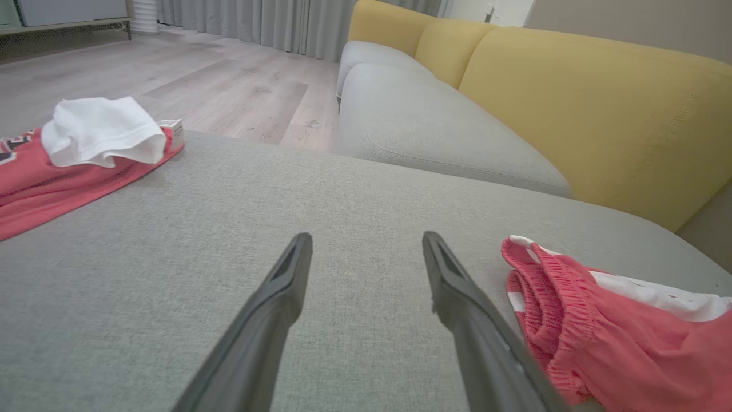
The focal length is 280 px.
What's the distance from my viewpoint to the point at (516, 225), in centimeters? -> 34.0 cm
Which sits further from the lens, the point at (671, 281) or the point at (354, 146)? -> the point at (354, 146)
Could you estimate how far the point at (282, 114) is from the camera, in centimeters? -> 154.0 cm
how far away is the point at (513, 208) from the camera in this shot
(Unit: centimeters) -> 38.0 cm
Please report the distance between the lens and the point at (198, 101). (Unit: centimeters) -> 143.5 cm
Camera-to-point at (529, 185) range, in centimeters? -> 64.3 cm
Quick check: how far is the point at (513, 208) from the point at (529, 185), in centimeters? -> 32.3 cm
